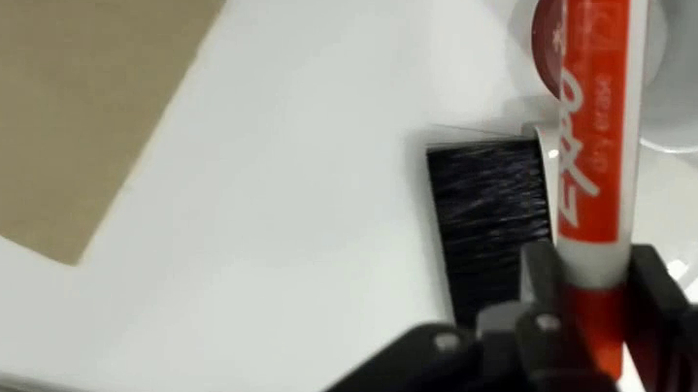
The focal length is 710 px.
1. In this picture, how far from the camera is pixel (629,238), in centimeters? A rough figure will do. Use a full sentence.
The distance between the lens and pixel (629,238) is 15 cm.
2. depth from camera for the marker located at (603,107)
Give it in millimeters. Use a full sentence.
The marker located at (603,107) sits 140 mm from the camera.
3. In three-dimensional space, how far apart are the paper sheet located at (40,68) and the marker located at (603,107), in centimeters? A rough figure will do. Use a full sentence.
From the paper sheet located at (40,68) to the marker located at (603,107) it is 30 cm.
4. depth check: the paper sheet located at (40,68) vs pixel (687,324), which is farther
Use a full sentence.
Of the two, the paper sheet located at (40,68) and pixel (687,324), the farther is the paper sheet located at (40,68).
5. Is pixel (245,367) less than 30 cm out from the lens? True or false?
False
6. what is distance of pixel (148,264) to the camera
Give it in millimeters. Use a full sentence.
Pixel (148,264) is at a depth of 412 mm.
